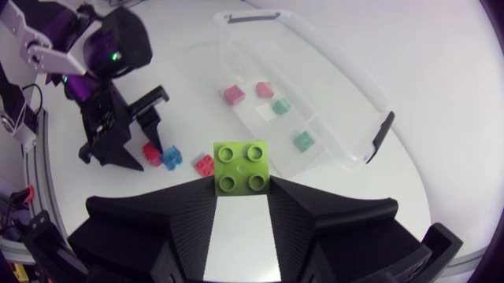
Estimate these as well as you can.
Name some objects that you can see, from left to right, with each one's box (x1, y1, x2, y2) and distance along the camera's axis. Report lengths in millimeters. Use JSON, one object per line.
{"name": "red toy brick", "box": [143, 142, 163, 167], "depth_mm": 253}
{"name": "blue toy brick", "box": [162, 145, 183, 171], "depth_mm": 258}
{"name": "red toy brick", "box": [195, 155, 214, 177], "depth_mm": 273}
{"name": "teal toy brick", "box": [213, 141, 270, 197], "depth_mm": 97}
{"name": "clear plastic container", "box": [213, 9, 394, 177], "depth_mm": 163}
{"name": "pink toy brick", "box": [224, 85, 245, 105], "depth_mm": 323}
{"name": "pink toy brick", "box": [256, 82, 274, 98], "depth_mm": 237}
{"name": "teal toy brick", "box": [294, 131, 315, 153], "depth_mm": 212}

